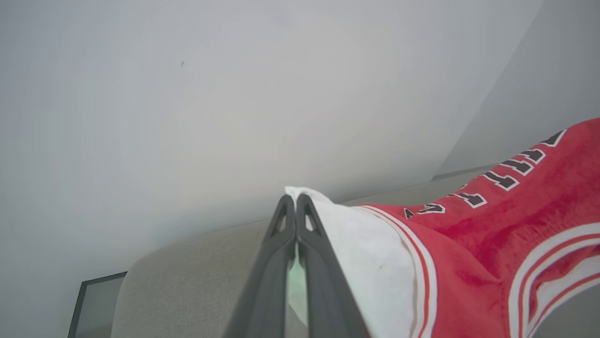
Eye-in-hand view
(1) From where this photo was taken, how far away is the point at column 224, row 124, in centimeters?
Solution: around 46.8 centimeters
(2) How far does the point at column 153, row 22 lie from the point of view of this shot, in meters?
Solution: around 0.324 meters
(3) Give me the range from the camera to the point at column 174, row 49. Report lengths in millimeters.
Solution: around 354 millimeters
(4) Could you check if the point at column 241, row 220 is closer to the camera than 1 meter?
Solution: yes
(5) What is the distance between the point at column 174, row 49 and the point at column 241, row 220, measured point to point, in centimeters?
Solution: around 48.8 centimeters
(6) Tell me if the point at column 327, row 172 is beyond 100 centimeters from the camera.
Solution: no
